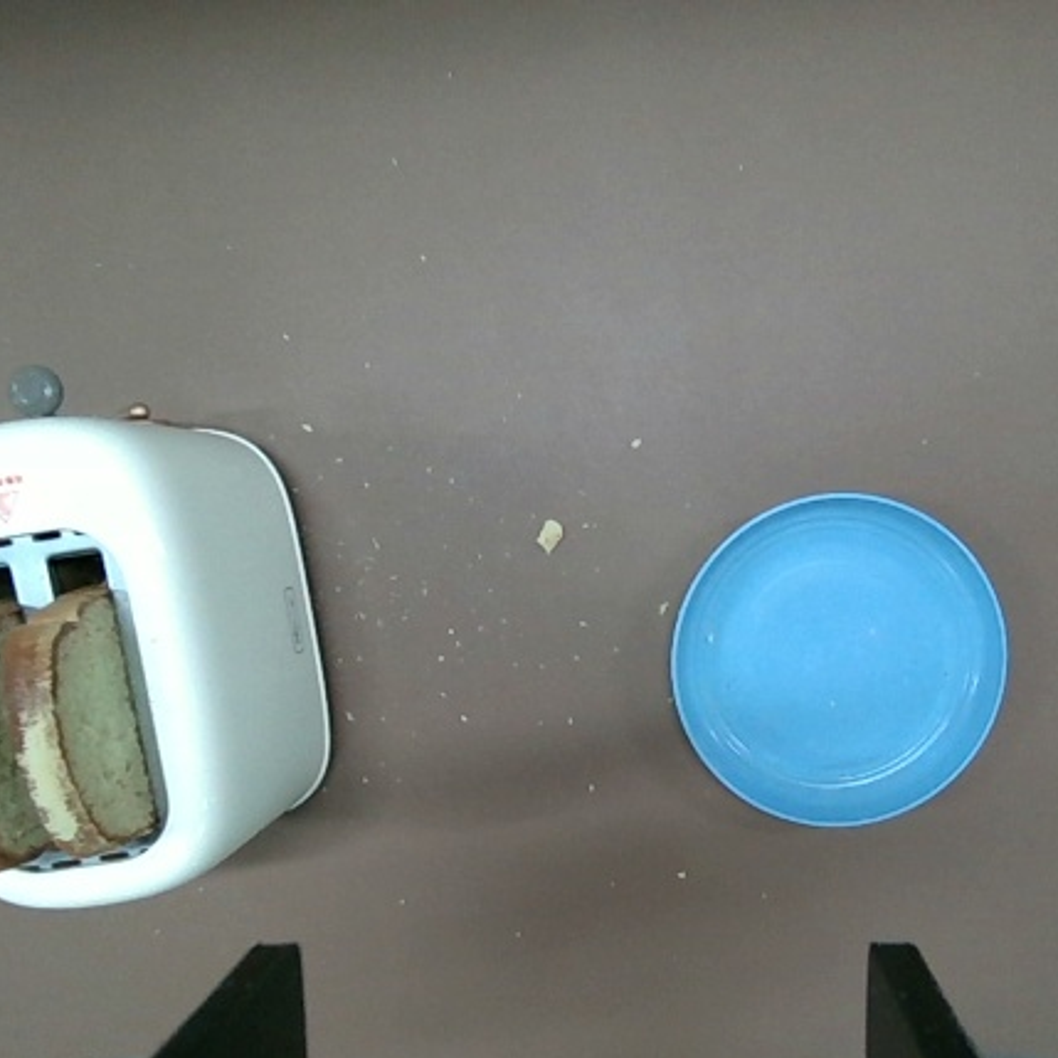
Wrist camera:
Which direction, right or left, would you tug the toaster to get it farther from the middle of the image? left
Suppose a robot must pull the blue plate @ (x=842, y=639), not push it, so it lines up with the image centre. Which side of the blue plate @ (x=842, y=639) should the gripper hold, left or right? left
